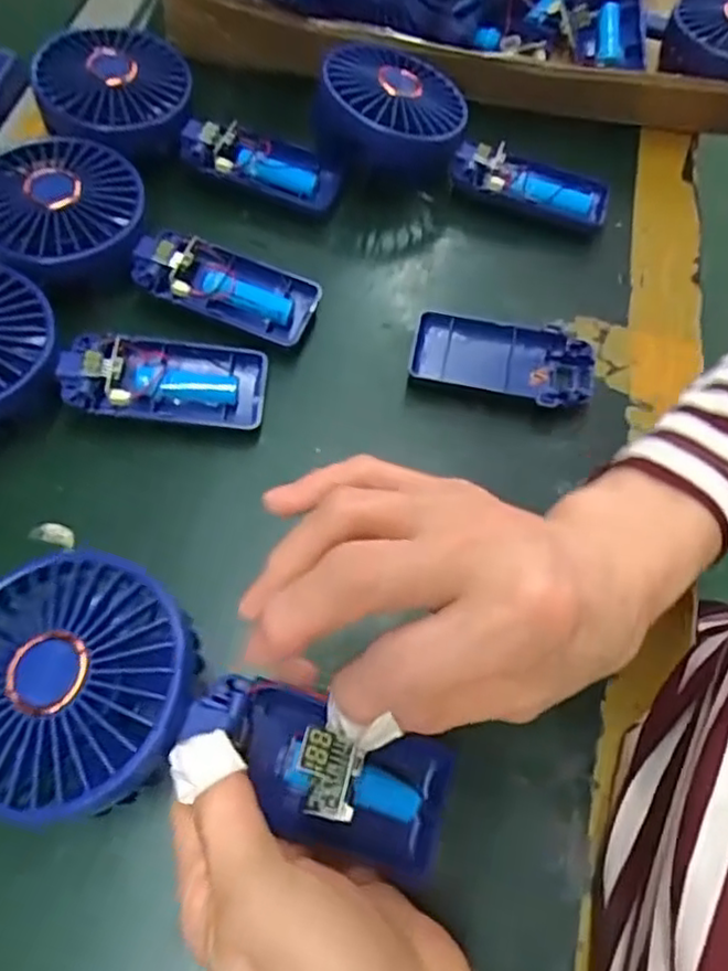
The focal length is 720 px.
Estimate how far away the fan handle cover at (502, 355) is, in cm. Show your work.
Endpoints: (415, 339), (594, 379)
Real size ≈ 9.7 cm
Apparent size = √((594 - 415)² + (379 - 339)²) = 183 px
Distance = focal length × real size / apparent size = 720 × 9.7 / 183 = 38.2 cm
